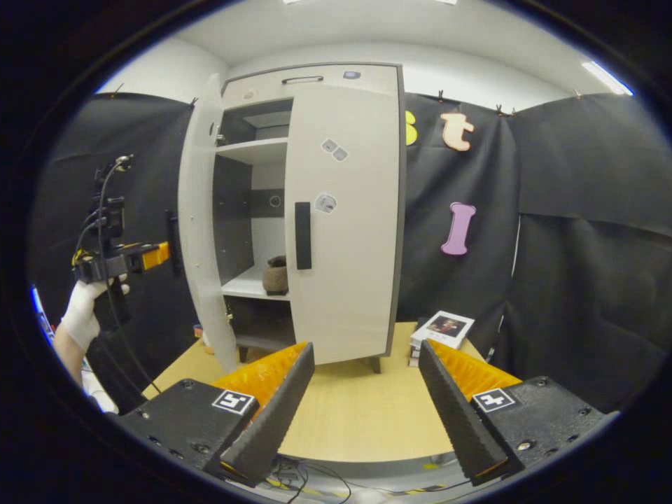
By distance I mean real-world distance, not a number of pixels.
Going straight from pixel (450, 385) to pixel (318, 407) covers 59cm.
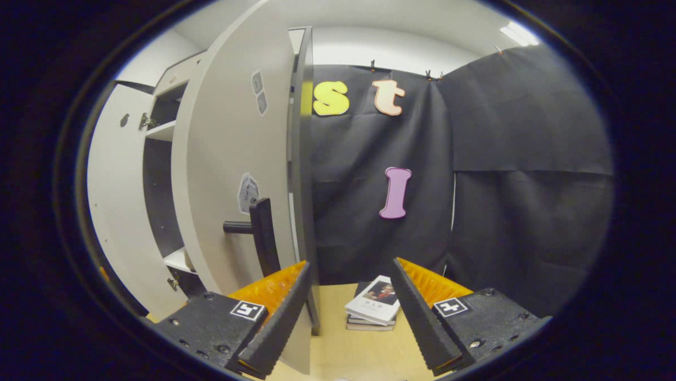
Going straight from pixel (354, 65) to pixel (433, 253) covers 146cm.
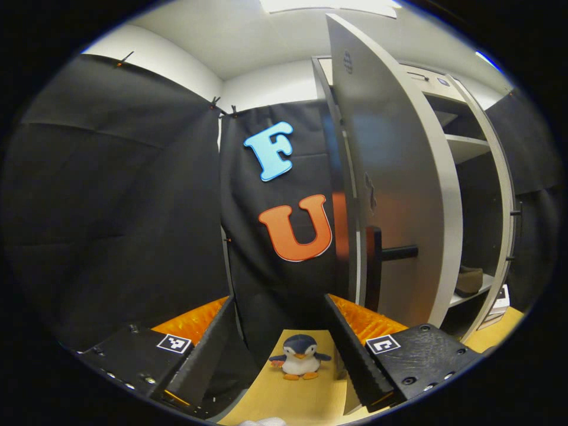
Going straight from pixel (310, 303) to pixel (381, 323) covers 94cm.
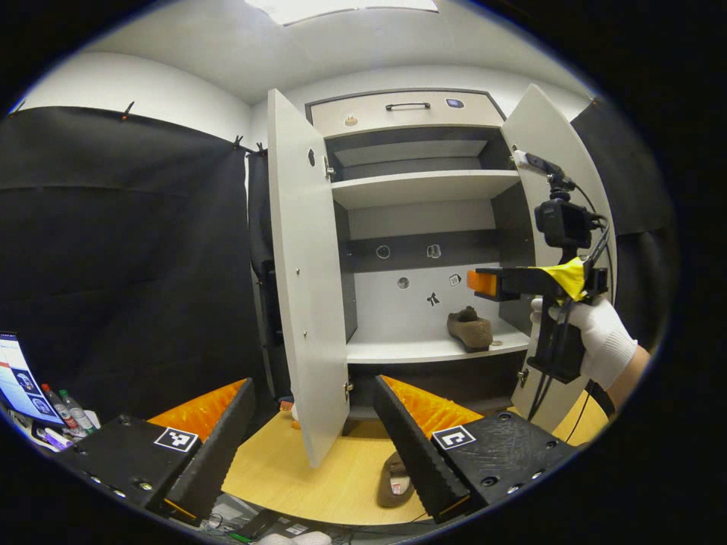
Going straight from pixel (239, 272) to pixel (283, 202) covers 88cm.
